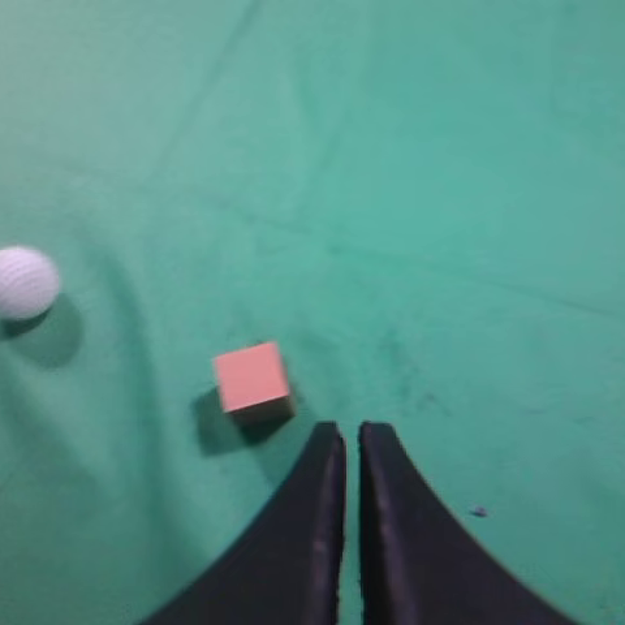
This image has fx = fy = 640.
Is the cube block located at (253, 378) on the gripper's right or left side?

left

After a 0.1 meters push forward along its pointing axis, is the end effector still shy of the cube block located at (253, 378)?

Yes.

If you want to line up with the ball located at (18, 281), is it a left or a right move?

left

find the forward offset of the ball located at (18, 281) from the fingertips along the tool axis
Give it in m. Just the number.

0.21

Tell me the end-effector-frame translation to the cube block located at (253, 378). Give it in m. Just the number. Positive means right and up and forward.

[-0.04, -0.09, 0.17]

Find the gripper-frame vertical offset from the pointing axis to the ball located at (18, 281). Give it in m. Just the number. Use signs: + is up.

-0.06

